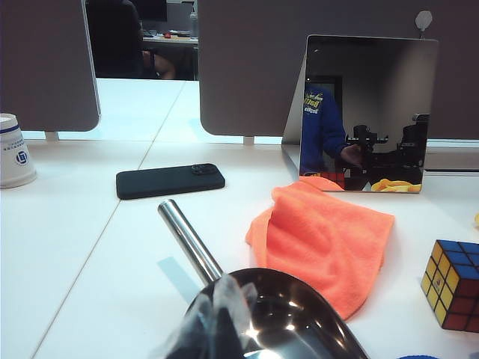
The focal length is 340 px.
The lateral correction needed for the cube at column 450, row 284 is to the right.
Only counting the approach direction, the orange cloth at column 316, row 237 is forward of the fingertip plane by 24 cm.
The lateral shift required before the jaws line up with the orange cloth is 9 cm to the right.
Depth-wise, along the approach, the cube at column 450, row 284 lies in front of the fingers by 15 cm.
